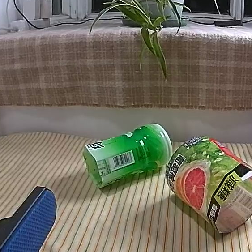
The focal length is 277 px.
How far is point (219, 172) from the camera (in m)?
0.282
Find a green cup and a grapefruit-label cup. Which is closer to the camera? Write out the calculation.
Green cup: at (128, 154), depth ≈ 36.8 cm
Grapefruit-label cup: at (215, 183), depth ≈ 27.7 cm
Compare the depths: 27.7 < 36.8
Answer: grapefruit-label cup
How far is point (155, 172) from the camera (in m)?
0.412
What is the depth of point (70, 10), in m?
1.087
